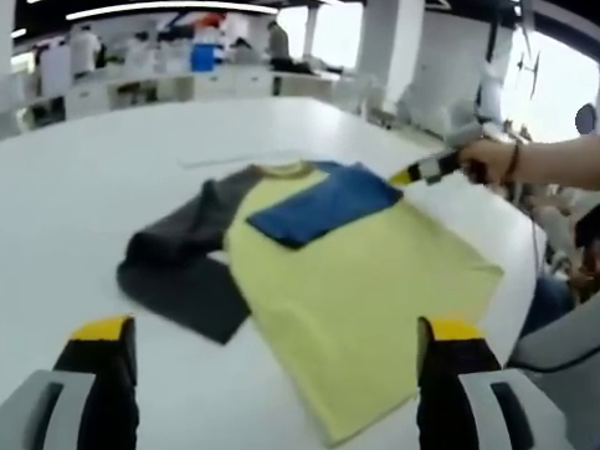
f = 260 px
Tell me the distance from the viewpoint to the yellow T-shirt near (364, 290). Round it. Don't use digits.
twenty-nine centimetres
Does the spot at pixel (314, 267) sit beyond the 60 centimetres mark from the camera?
nope
In the actual world, the dark grey sleeve near (184, 271) is how far from the yellow T-shirt near (364, 290)? Round it. Don't use digits.
twenty centimetres
i need the depth for the spot at pixel (385, 393)
Round it. Don't use digits.
nineteen centimetres
i need the depth for the spot at pixel (95, 159)
Round it. Don't use digits.
forty-four centimetres
Guess how far the spot at pixel (234, 148) is from the lens. Round it. Don't use digits.
fifty-seven centimetres
What depth would a depth sensor at the camera report for the spot at pixel (204, 311)? Round it. Don't use digits.
twenty-four centimetres
What's the range from the camera to the dark grey sleeve near (184, 271)? Round it. Don't use digits.
twenty-seven centimetres
